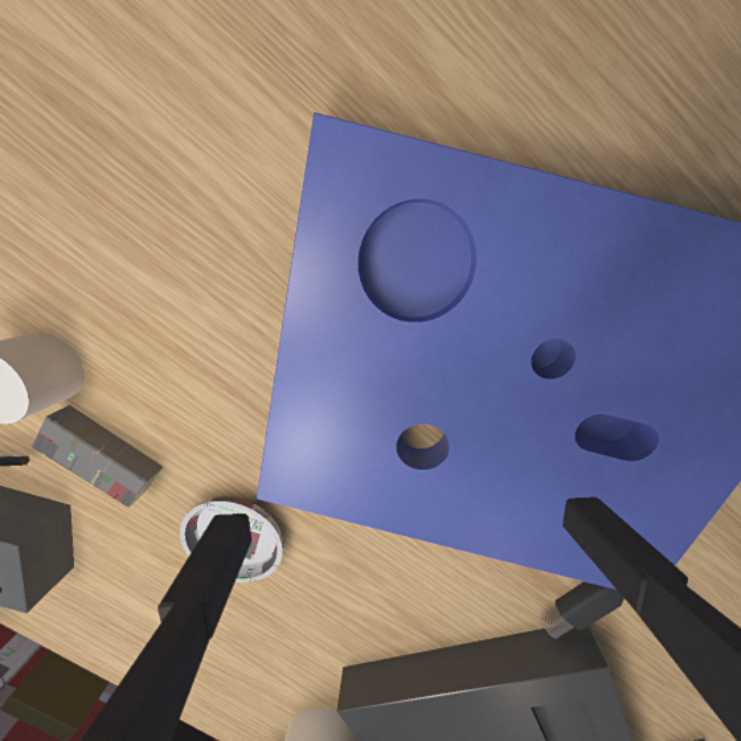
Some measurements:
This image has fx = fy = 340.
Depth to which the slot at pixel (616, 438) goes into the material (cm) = 1.7 cm
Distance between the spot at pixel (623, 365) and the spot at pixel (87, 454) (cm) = 26.3 cm
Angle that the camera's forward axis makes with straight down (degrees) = 20°
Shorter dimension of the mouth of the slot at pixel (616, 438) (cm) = 1.9 cm
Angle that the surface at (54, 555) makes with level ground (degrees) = 90°
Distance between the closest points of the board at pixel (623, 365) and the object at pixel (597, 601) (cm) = 0.7 cm
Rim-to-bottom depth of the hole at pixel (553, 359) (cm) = 1.4 cm
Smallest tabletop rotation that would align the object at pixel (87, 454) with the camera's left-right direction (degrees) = 39°
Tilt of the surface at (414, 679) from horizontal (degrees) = 90°
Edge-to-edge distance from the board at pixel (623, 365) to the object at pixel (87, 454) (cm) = 6.3 cm
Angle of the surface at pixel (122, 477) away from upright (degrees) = 89°
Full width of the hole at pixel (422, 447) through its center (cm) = 2.5 cm
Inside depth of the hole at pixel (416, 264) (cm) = 1.1 cm
